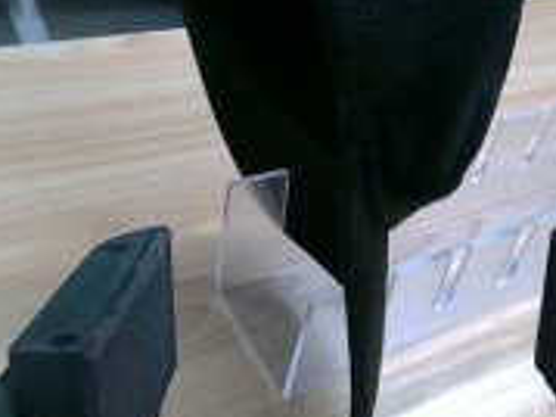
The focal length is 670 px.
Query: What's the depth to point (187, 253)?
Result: 32.8 centimeters
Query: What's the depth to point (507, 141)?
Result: 35.9 centimeters
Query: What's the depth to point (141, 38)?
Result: 46.6 centimeters
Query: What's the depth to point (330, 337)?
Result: 25.8 centimeters
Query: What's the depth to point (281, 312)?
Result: 30.8 centimeters
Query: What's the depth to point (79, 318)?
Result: 7.3 centimeters
